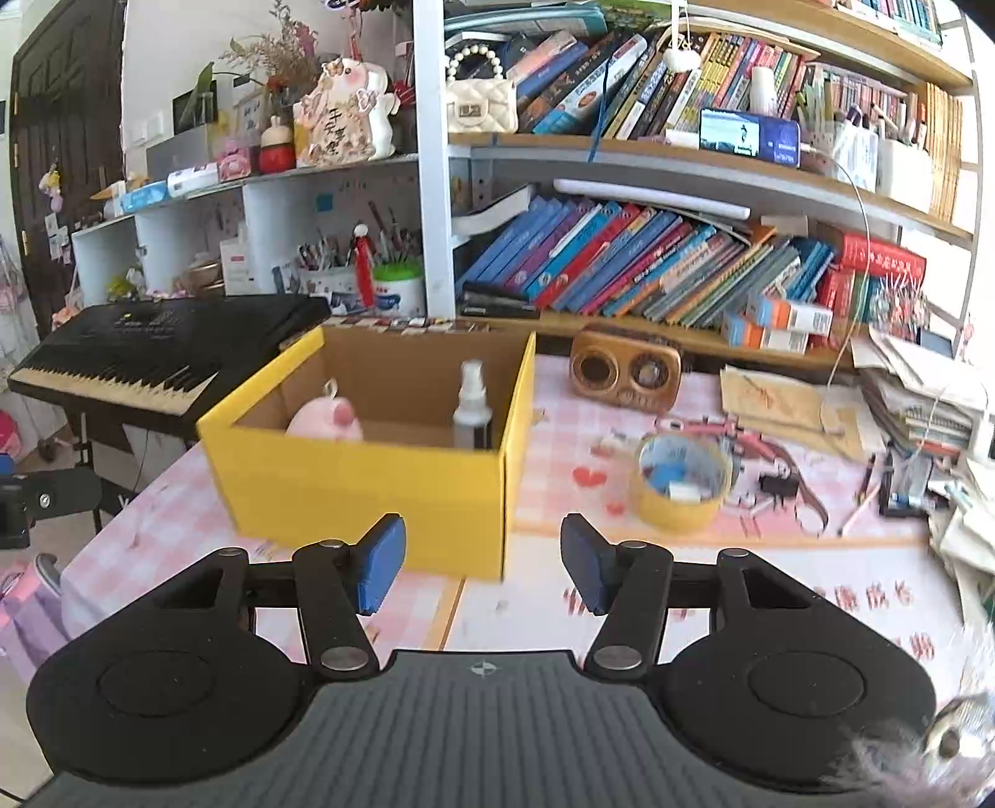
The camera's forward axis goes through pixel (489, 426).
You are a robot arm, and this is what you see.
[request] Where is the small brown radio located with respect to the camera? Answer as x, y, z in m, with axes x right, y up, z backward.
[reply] (0.162, 0.055, -0.533)
